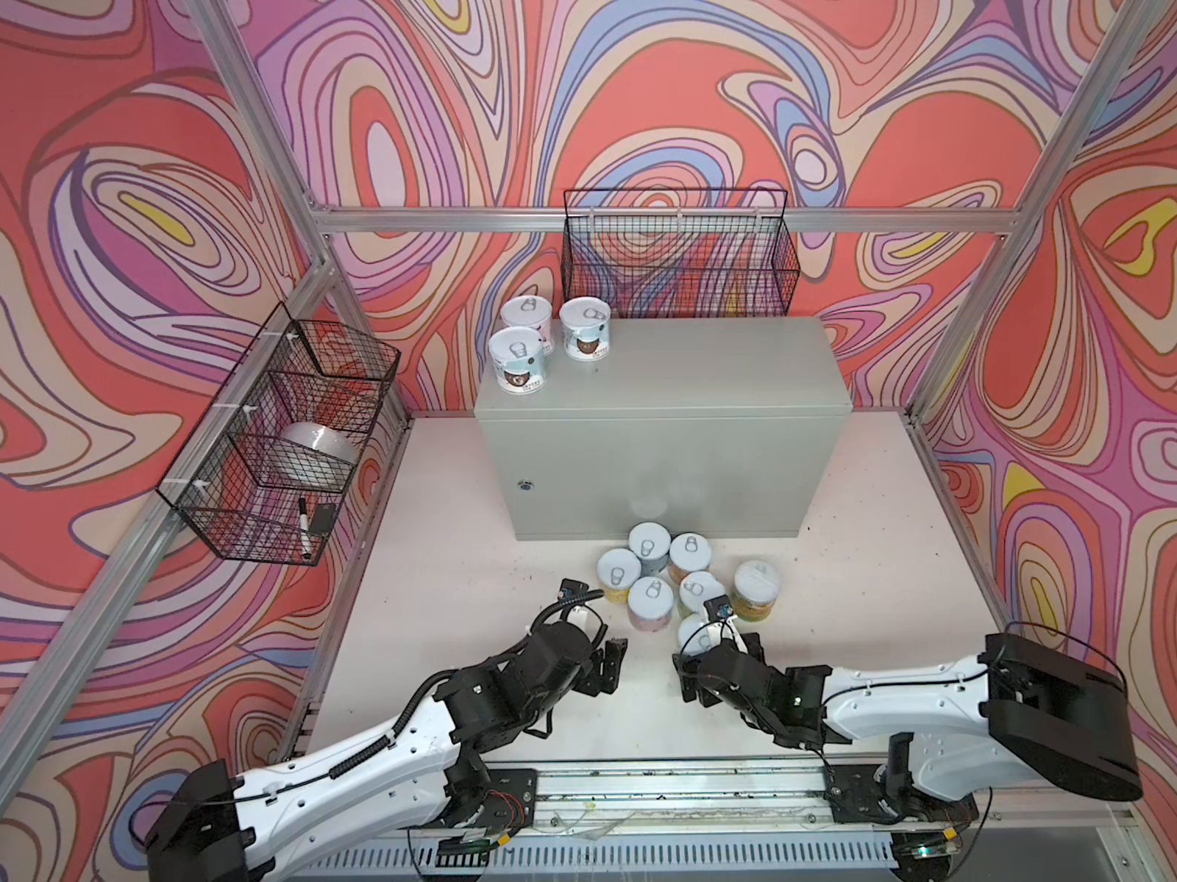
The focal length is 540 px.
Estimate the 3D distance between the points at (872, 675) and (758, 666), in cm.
12.8
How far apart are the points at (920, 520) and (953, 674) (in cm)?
62.4
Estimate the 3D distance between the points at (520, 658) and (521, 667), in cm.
0.9
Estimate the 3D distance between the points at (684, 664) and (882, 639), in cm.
35.0
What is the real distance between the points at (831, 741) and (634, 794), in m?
0.312
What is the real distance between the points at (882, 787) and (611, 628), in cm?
45.1
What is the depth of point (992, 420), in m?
1.021
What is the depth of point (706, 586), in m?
0.896
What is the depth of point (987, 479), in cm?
103.3
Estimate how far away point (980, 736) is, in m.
0.488
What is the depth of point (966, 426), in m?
1.115
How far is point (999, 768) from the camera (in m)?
0.522
